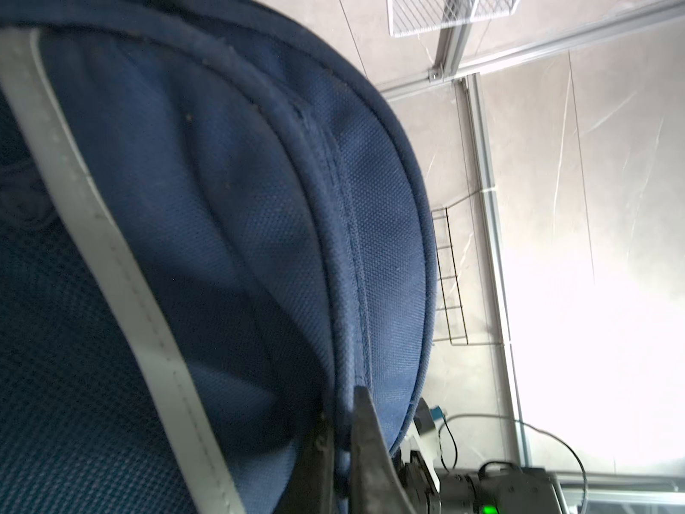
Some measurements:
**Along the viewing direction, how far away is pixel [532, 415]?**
Maybe 77.8 centimetres.

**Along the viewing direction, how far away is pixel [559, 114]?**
Maybe 67.0 centimetres.

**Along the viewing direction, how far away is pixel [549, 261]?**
Maybe 71.8 centimetres.

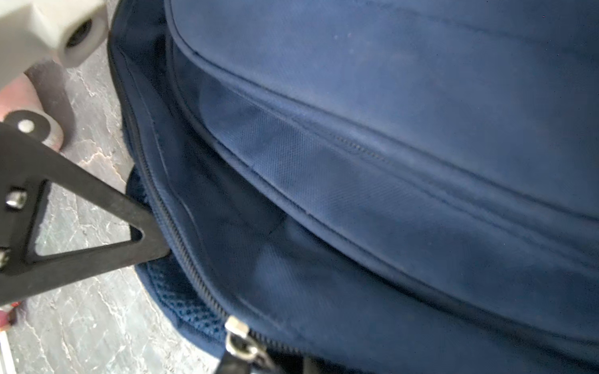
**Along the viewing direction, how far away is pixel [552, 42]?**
Maybe 7.9 centimetres.

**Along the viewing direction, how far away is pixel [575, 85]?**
Maybe 7.8 centimetres.

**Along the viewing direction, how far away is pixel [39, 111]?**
Maybe 21.2 centimetres.

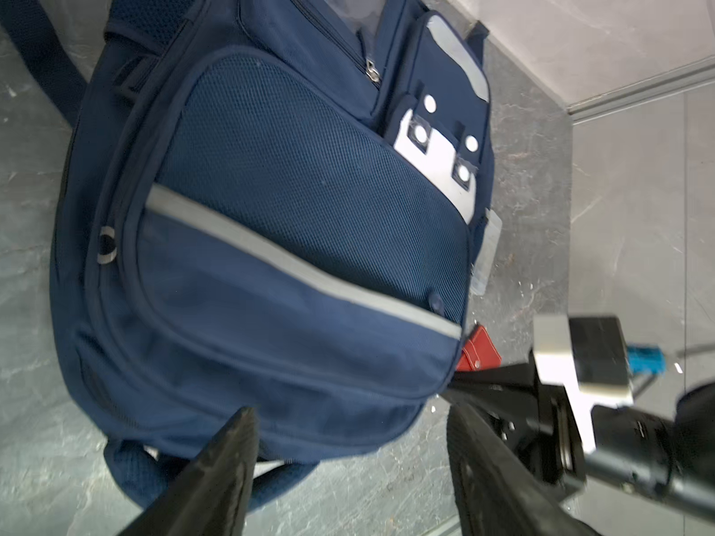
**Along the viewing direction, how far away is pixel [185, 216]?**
Maybe 14.4 centimetres.

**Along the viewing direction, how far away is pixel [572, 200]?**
Maybe 75.7 centimetres.

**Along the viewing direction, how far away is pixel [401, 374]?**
Maybe 21.4 centimetres.

